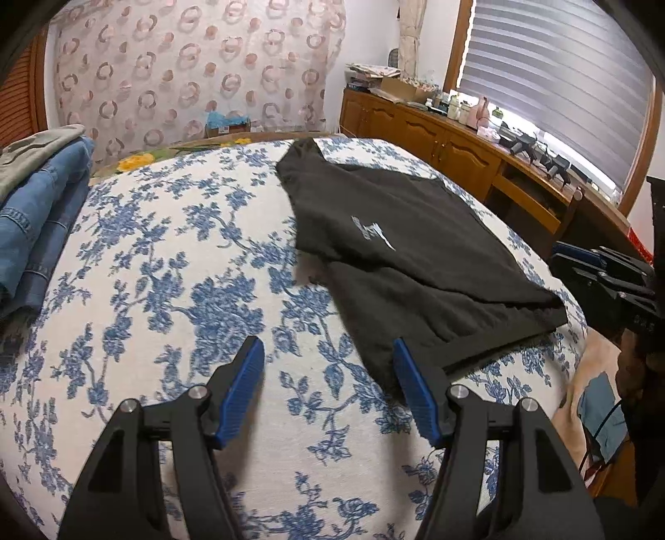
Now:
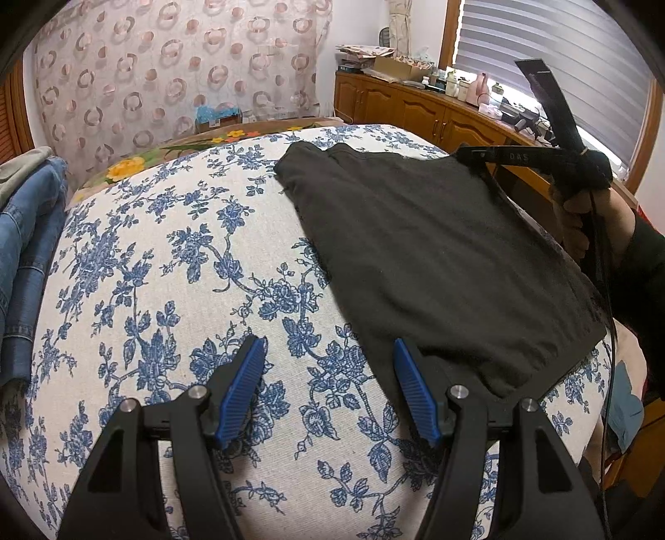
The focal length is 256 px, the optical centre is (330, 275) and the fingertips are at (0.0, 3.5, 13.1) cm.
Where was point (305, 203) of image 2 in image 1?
[296, 191]
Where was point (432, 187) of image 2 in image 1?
[414, 199]
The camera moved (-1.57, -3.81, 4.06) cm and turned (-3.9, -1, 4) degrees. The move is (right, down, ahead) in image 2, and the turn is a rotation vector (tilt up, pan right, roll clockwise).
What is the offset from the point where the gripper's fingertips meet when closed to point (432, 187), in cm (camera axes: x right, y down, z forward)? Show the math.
Match in image 1: (414, 199)
Lens distortion: too large to triangulate
Estimated depth ≈ 22.0 cm
Right of the camera ≈ 9.7 cm
Down from the camera ≈ -8.5 cm
From the fingertips = (right, down, depth) − fingertips = (9.7, -8.5, 22.0) − (0.0, 3.5, 13.1) = (9.7, -12.0, 8.9) cm
Between the fingers? no
